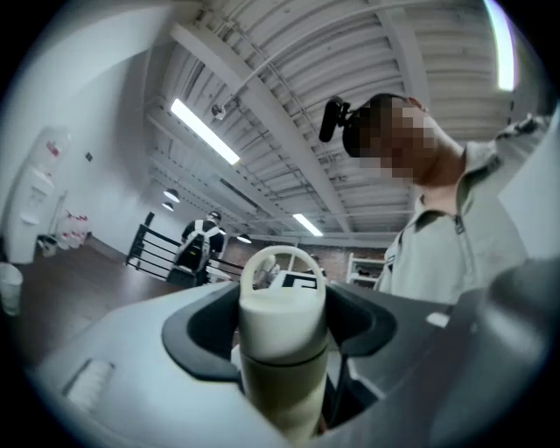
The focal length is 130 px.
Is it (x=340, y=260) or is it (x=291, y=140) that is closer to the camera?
(x=291, y=140)

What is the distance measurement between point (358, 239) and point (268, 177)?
2.898 meters

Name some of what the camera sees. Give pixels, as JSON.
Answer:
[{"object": "lid", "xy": [283, 328]}]

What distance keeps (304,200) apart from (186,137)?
112.54 inches

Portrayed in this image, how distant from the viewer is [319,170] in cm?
197.9

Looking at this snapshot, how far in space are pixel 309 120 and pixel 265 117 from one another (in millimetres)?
579

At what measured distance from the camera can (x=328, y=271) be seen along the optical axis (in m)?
3.450

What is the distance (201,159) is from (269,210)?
6.672 ft

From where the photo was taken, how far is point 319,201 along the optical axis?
9.759 feet

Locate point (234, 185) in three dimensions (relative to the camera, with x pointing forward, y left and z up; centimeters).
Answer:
(281.0, 106.4, 80.0)

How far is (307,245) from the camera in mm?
4223

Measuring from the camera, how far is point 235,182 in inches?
110.71

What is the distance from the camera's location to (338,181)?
2.226 metres

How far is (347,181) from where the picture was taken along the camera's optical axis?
2.151m

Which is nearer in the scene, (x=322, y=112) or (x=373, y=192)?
(x=322, y=112)

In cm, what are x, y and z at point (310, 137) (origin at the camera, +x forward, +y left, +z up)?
(163.8, -40.2, 117.1)

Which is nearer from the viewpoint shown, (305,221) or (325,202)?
(325,202)

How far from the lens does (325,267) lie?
11.649 ft
